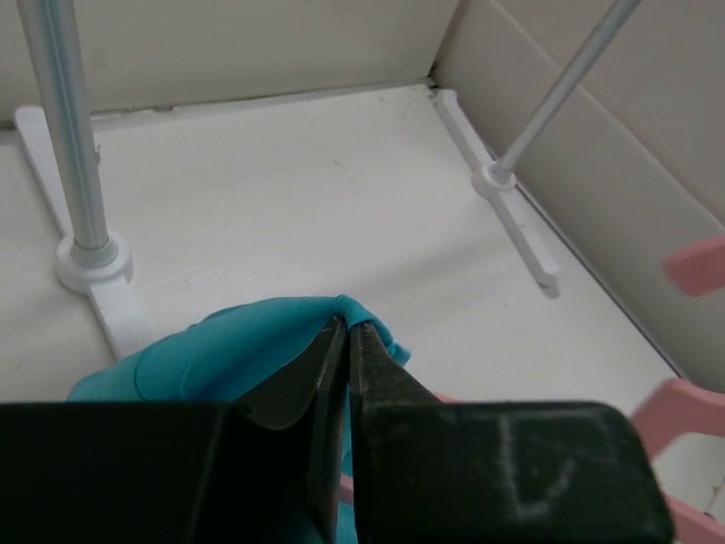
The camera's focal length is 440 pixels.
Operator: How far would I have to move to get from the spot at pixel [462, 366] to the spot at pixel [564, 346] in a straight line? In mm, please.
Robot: It's about 158 mm.
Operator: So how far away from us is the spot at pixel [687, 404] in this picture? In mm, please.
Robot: 155 mm, roughly.
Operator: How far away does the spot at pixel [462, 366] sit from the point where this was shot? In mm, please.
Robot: Depth: 481 mm.
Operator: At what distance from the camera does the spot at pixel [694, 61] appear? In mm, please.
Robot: It's roughly 516 mm from the lens.
